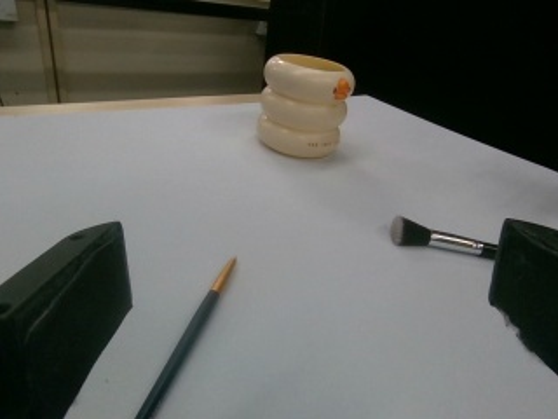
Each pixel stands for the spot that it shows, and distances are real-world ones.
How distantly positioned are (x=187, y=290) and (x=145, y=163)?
0.583 ft

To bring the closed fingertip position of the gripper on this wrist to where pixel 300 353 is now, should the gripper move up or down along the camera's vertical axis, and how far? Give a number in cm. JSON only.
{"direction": "down", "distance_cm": 7.2}

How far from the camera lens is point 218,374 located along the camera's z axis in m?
0.19

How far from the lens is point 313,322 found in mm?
227

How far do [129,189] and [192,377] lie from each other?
0.615ft

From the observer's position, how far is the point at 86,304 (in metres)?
0.07

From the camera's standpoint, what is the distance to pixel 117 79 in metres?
1.53

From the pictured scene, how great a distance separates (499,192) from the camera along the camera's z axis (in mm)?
454

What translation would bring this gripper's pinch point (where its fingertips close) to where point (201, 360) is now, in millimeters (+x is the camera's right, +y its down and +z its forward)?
(-48, 71, 79)

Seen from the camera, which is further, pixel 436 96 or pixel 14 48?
pixel 14 48

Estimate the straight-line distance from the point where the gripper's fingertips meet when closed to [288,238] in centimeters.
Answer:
18.6

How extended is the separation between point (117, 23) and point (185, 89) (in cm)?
38.7

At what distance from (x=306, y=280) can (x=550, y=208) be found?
1.149 feet

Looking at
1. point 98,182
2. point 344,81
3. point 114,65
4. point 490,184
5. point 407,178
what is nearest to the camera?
point 98,182

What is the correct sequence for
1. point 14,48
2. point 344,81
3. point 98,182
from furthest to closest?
point 14,48, point 344,81, point 98,182

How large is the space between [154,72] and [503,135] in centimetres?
134.6

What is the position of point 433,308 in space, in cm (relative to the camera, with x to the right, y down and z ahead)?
(10.4, 6.7, 25.7)

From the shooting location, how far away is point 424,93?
3.355ft

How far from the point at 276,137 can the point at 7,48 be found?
1.31 meters

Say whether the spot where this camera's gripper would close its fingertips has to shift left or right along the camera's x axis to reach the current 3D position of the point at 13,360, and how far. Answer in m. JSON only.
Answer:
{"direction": "left", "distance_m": 0.048}

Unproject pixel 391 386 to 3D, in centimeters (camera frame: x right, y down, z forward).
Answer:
(5.9, 9.3, 19.8)

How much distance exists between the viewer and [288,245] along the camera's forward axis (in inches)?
11.37

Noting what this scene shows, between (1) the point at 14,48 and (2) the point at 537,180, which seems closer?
(2) the point at 537,180

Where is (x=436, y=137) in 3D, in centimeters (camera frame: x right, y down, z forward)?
(25.2, -11.6, 60.8)

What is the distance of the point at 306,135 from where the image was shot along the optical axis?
1.365 ft

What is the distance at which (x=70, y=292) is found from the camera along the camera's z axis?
0.07 metres

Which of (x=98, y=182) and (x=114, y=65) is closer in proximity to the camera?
(x=98, y=182)
